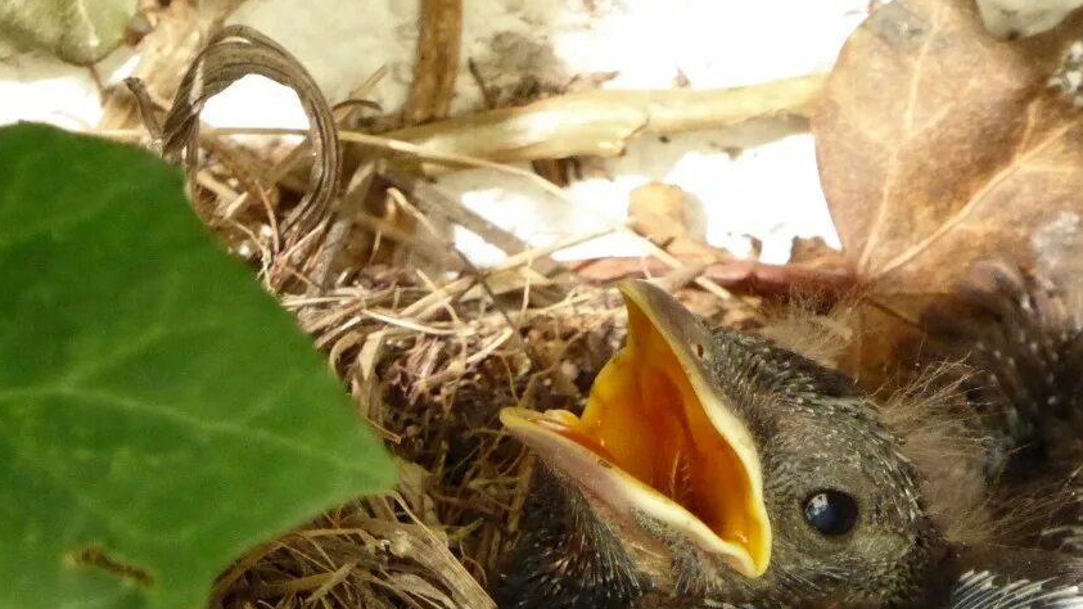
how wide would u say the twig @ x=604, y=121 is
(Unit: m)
The width of the twig @ x=604, y=121 is 0.007 m.
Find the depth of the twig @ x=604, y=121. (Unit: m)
The scene depth at the twig @ x=604, y=121 is 0.227 m.
